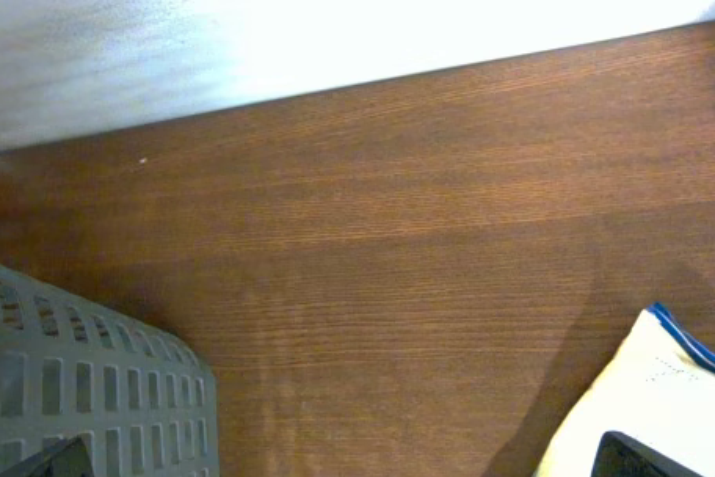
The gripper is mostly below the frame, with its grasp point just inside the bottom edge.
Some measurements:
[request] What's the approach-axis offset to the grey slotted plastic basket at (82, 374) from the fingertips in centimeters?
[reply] 15.9
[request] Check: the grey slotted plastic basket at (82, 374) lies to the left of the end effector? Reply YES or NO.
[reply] YES
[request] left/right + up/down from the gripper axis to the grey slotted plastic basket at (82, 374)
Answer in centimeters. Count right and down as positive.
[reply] -14.7, 9.7
